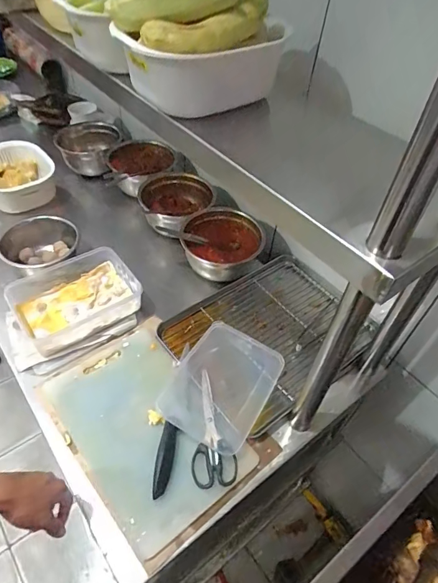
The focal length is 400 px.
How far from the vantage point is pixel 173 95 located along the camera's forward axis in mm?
611

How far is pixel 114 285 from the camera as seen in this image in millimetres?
907

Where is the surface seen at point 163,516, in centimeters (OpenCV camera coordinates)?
(-8.4, 34.1, 61.0)

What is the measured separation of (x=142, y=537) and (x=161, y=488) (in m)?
0.07

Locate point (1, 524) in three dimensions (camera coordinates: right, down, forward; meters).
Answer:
(-0.691, 0.742, 1.277)

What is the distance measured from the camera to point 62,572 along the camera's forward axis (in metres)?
1.25

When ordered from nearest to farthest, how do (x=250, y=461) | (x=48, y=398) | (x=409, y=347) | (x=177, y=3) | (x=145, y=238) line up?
(x=177, y=3) → (x=250, y=461) → (x=48, y=398) → (x=409, y=347) → (x=145, y=238)

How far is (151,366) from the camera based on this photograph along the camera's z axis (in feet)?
2.57

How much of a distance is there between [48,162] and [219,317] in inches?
28.52

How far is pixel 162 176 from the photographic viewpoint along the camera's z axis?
1.08 m

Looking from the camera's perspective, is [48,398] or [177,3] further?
[48,398]

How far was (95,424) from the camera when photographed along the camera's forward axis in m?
0.71

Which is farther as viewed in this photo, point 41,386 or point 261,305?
point 261,305

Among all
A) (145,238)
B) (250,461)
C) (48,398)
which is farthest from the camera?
(145,238)

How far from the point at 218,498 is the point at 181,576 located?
330 mm

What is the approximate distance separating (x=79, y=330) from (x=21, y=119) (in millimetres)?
1032

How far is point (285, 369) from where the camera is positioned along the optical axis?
0.82 meters

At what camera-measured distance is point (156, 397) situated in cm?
72.7

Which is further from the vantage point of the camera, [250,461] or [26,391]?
[26,391]

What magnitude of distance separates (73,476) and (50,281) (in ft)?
1.34

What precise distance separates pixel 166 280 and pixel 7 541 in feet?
3.31

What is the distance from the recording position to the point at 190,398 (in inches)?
28.38

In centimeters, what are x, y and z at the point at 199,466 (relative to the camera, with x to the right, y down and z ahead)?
(-3.2, 28.4, 65.2)
